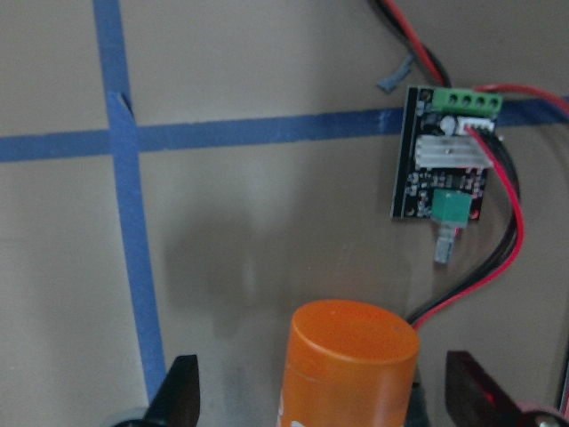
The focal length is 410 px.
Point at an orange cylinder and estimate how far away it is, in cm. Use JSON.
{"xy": [352, 353], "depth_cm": 13.3}
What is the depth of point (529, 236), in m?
0.168
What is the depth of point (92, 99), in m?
0.156
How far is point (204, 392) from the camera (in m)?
0.183
